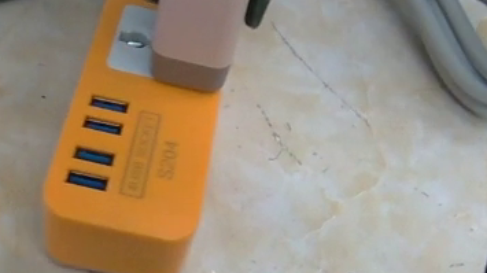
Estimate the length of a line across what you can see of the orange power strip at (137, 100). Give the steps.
Physical span ≈ 4.7 cm
Edges: (80, 82), (214, 125)
Apparent span = sqrt((214 - 80)^2 + (125 - 82)^2) = 141 px
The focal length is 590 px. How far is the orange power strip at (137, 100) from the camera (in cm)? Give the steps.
Distance = focal length * physical span / apparent span = 590 * 4.7 / 141 = 19.7 cm
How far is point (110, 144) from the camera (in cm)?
18.9
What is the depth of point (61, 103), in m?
0.237
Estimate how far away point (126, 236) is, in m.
0.179
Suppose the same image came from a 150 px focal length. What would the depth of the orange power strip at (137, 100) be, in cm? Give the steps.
Distance = focal length * physical span / apparent span = 150 * 4.7 / 141 = 5.0 cm
